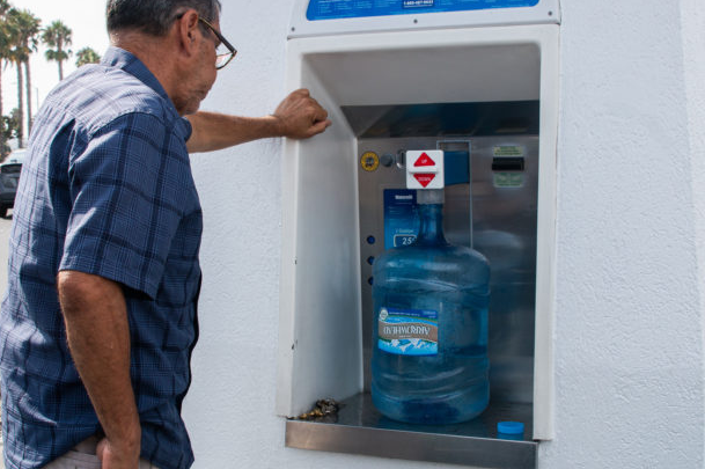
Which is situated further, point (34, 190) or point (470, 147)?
point (470, 147)

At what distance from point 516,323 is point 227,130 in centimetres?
116

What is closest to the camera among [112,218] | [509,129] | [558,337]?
[112,218]

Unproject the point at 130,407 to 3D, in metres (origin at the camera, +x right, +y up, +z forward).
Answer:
(-0.44, -0.34, 1.50)

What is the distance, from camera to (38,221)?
61.3 inches

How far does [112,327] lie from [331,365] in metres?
1.24

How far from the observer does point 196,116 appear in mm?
2259

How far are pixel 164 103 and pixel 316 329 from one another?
1102 mm

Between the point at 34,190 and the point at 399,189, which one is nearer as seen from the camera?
the point at 34,190

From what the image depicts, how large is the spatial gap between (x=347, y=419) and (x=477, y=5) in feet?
4.33

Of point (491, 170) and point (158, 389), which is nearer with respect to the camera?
point (158, 389)

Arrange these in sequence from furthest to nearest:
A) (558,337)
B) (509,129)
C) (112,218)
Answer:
1. (509,129)
2. (558,337)
3. (112,218)

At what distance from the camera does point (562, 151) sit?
2097mm

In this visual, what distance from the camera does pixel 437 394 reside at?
7.97ft

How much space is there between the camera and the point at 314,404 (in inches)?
96.5

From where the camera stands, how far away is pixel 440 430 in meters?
2.24

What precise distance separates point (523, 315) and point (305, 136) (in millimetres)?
961

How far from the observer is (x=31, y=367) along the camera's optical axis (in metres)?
1.56

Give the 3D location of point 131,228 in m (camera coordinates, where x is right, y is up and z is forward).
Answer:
(-0.42, 0.01, 1.43)

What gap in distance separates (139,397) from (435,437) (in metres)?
0.93

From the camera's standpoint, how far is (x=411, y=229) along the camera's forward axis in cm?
264

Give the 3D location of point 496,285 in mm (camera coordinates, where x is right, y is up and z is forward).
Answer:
(495, -176, 2574)

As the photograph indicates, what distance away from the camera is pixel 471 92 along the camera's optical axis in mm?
2374
